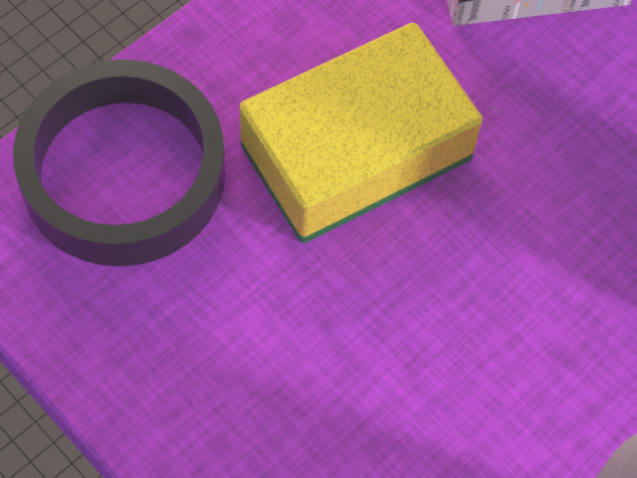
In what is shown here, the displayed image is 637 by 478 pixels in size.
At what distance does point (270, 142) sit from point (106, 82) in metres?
0.088

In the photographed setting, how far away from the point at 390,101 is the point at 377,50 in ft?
0.089

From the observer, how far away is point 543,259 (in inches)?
26.49

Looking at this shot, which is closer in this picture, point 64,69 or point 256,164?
point 256,164

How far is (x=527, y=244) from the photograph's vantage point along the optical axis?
2.217 ft

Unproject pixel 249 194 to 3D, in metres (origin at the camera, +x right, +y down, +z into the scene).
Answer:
(-0.032, -0.020, 0.682)

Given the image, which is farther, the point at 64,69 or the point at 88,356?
the point at 64,69

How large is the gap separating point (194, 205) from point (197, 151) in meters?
0.047

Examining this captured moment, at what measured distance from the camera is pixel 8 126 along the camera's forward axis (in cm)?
165.1

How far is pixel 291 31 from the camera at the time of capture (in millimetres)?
721

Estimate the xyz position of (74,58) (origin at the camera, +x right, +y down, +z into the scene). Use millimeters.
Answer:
(-280, -207, 1692)

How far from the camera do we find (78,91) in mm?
679

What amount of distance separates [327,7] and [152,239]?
0.160 m

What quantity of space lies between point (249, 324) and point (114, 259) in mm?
67

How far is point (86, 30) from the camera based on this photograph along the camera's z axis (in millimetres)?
1709

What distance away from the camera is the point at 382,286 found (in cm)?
66.4

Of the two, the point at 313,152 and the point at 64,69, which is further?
the point at 64,69

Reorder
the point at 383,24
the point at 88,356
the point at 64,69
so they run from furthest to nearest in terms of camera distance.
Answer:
the point at 64,69, the point at 383,24, the point at 88,356

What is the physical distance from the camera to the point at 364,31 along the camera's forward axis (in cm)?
72.2

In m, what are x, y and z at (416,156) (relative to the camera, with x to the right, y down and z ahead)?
(0.043, -0.036, 0.654)

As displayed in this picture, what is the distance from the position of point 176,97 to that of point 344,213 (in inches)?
3.73

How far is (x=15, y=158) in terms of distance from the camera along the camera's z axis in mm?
659

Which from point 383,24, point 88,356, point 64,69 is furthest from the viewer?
point 64,69
